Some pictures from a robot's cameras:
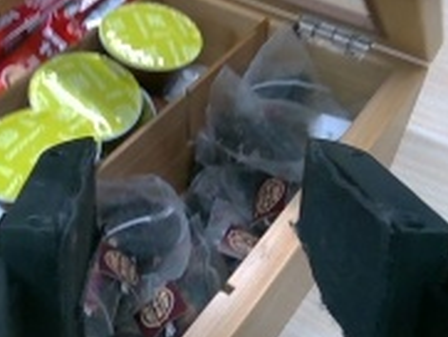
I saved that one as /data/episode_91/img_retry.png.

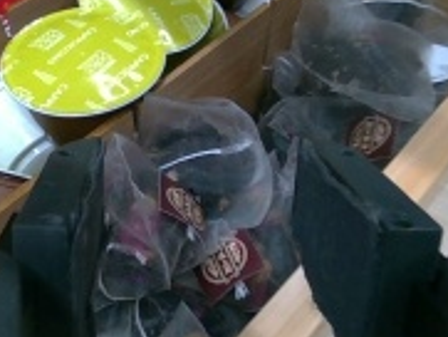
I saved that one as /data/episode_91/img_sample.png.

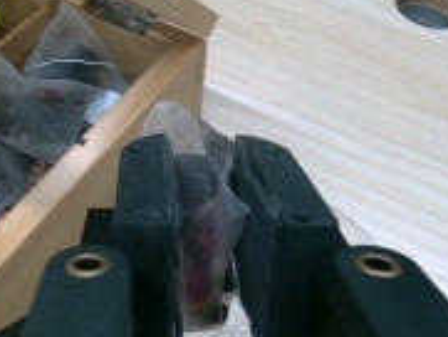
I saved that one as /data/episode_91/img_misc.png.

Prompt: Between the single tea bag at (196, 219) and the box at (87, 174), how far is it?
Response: I get 0.121 m.

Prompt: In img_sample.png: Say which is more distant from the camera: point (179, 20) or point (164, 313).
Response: Probably point (179, 20).

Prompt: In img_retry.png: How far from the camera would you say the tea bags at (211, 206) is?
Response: That's 0.247 m.

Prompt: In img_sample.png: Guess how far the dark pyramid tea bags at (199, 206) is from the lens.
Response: Maybe 0.160 m.

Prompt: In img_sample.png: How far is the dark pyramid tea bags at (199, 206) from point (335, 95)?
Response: Somewhere around 0.064 m.

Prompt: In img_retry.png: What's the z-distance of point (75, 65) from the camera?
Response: Depth: 0.251 m.

